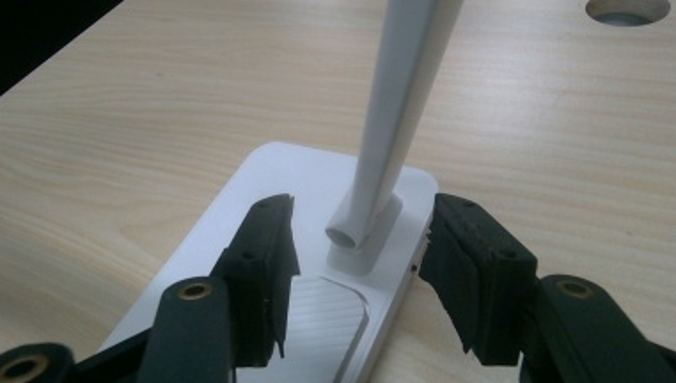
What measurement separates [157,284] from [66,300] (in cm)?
6.8

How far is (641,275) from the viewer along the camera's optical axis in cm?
16.7

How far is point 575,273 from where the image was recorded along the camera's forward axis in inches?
6.78

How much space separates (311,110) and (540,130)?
0.15 metres

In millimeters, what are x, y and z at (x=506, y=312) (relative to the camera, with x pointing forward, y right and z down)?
(74, 32, 23)

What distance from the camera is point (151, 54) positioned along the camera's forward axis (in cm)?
38.5

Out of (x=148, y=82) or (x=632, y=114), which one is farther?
(x=148, y=82)

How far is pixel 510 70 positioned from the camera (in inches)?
10.39

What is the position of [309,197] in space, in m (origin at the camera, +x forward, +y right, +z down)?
(0.207, -0.015, 0.003)

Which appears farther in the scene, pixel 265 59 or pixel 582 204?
pixel 265 59

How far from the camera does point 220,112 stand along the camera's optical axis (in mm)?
298

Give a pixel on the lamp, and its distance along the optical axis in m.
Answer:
(396, 110), 0.103 m

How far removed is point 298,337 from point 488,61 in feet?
0.75

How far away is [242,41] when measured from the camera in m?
0.36

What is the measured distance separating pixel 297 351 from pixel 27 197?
258 mm

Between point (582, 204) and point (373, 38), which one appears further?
point (373, 38)

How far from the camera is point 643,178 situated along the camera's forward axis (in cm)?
19.6

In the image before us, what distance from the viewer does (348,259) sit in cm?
17.0
